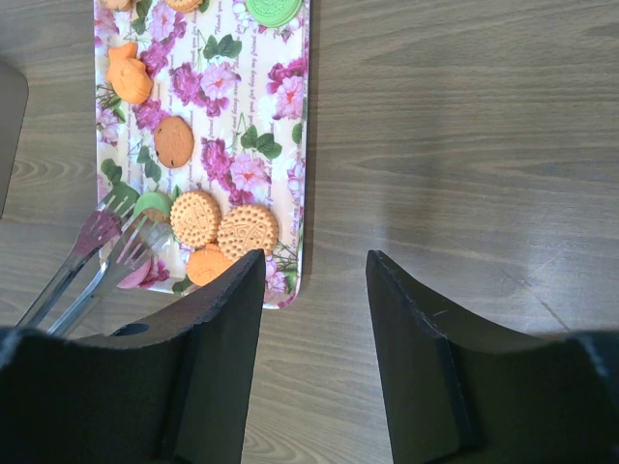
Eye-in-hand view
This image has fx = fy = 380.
[request] From the tips of the fingers, how far forward along the approach axis is the tray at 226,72? Report lengths in mm.
[reply] It's 212 millimetres.
[request] Is the green cookie at 269,16 to your left, gripper-wise?
[reply] yes
[request] Determine the axial distance between the fingertips and the green cookie at 269,16. Report lengths in mm.
[reply] I'd say 222 millimetres.
[request] Can you confirm the jaws are lined up with the tray to within 30 millimetres?
[reply] no
